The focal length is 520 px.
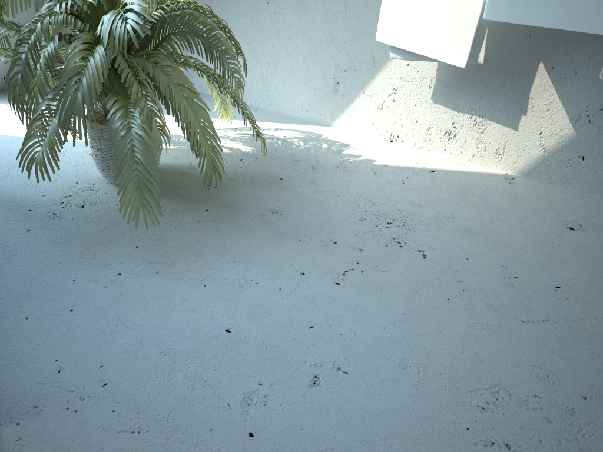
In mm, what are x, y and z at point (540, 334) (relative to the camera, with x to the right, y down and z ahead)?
(671, 304, 1463)

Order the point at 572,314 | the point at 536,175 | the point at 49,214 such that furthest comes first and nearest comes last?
the point at 536,175 > the point at 49,214 > the point at 572,314

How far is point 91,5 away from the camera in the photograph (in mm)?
1859

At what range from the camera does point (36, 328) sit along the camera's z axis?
144 centimetres

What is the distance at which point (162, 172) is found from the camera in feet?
7.44

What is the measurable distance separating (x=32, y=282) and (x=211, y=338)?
0.63 meters

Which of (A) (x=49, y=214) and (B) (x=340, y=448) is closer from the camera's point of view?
(B) (x=340, y=448)

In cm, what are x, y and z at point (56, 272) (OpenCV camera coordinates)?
(-78, 15, 166)

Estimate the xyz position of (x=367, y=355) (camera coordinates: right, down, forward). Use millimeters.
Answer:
(175, 343, 1381)

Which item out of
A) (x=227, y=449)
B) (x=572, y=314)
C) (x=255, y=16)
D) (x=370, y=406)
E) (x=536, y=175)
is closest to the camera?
(x=227, y=449)

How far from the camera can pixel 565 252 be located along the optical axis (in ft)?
5.93

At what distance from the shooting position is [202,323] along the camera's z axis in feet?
4.83

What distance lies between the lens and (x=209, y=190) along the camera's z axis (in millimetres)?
2132

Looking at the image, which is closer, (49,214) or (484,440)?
(484,440)

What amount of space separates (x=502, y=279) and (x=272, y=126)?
1.51 m

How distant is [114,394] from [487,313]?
41.1 inches

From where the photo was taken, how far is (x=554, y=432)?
3.91 feet

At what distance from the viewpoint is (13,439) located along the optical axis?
1.15 meters

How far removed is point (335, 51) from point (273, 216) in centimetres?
104

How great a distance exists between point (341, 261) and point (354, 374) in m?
0.49

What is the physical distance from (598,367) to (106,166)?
71.3 inches

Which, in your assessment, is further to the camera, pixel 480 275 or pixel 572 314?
pixel 480 275

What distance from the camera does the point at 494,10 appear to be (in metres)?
1.72
